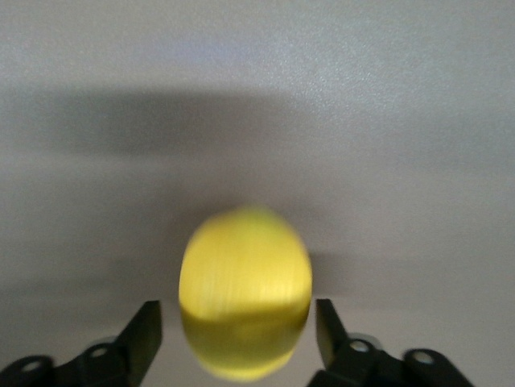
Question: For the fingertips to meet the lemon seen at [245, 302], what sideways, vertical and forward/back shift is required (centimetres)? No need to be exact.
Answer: Measured from the fingertips in the gripper frame, the lemon seen at [245, 302] lies 1 cm to the right, 2 cm up and 4 cm back.

